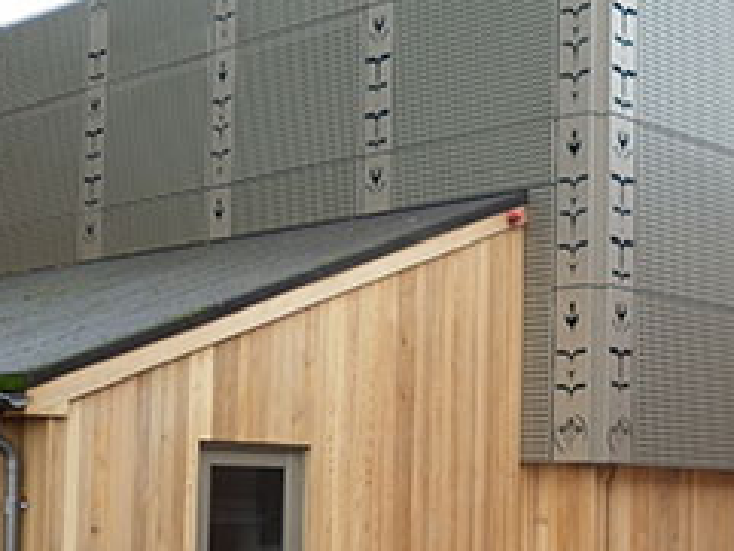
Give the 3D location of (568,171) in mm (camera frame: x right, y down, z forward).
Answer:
(1449, -745, 10916)

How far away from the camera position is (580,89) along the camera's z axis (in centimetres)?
1091

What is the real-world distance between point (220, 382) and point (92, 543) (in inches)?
50.9

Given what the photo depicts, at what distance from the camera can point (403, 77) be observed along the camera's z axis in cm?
1221

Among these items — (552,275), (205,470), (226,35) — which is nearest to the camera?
(205,470)

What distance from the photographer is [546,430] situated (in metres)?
10.8

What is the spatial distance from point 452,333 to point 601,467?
1491 mm

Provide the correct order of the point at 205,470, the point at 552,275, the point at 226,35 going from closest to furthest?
1. the point at 205,470
2. the point at 552,275
3. the point at 226,35

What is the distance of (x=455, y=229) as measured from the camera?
10550mm

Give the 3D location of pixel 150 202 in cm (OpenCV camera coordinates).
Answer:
(-199, -67, 1435)

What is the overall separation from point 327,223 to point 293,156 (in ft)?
2.55

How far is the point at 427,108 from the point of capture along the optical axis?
12.0 metres

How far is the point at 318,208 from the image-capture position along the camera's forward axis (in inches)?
500

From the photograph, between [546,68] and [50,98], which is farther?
[50,98]

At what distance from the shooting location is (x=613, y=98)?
427 inches

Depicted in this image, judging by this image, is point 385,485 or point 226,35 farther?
point 226,35

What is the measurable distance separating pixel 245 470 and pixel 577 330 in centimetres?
275

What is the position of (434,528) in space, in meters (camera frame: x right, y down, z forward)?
(0.46, 1.74, 10.34)

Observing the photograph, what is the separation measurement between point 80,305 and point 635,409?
414 centimetres

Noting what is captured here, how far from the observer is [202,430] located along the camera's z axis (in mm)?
9008

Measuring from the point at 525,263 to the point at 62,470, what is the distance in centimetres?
412

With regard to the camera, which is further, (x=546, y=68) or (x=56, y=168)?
(x=56, y=168)

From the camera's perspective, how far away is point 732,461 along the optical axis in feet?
38.2
